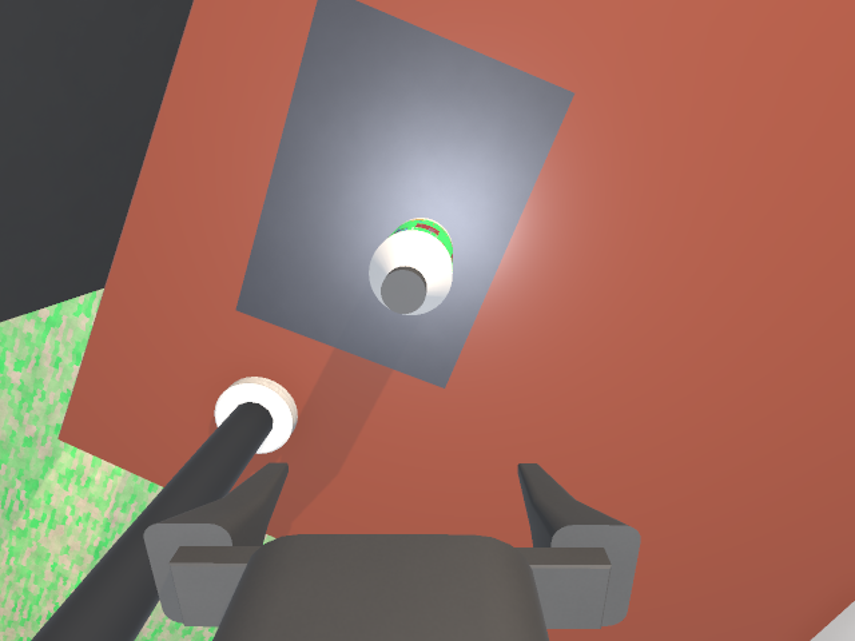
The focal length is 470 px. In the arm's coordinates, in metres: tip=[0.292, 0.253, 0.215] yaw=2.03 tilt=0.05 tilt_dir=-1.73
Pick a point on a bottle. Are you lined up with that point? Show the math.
Bottle: pixel (418, 258)
Spot straight below the gripper: (431, 303)
Offset right in the picture ≈ -0.009 m
Offset up in the picture ≈ 0.037 m
Picture right, in the arm's axes = (cos(yaw), sin(yaw)) = (cos(2.03), sin(2.03)) = (-0.443, 0.896)
Picture up, in the arm's axes = (-sin(yaw), cos(yaw)) = (-0.896, -0.443)
Move = offset right * picture right + offset up * picture up = -0.009 * (-0.443, 0.896) + 0.037 * (-0.896, -0.443) = (-0.029, -0.024) m
New position = tip + move = (0.292, 0.253) + (-0.029, -0.024) = (0.263, 0.229) m
Length of the move = sqrt((-0.029)^2 + (-0.024)^2) = 0.038 m
Lined up (within 0.02 m)? 0.038 >= 0.02, so no
